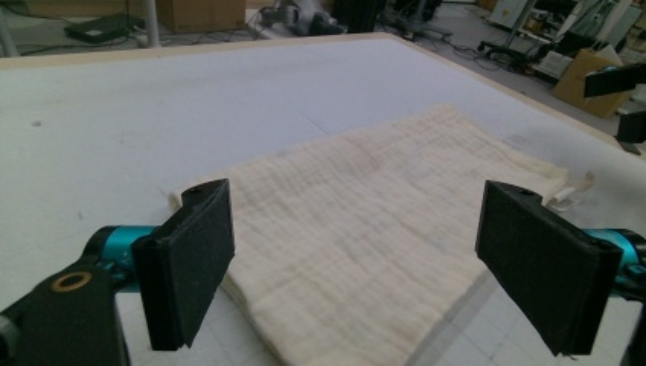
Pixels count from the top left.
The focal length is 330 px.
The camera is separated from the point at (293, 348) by 14.7 cm.
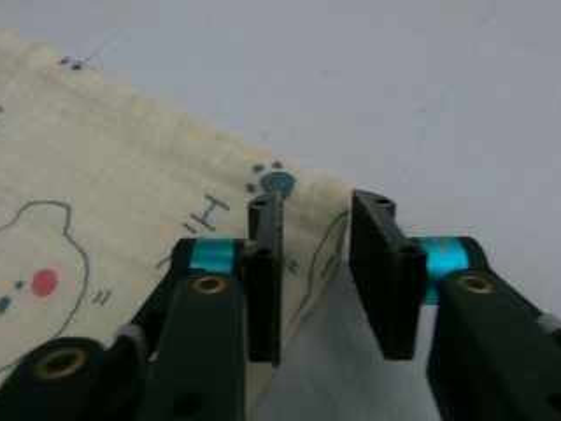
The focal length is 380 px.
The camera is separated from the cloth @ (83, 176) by 12.8 cm.
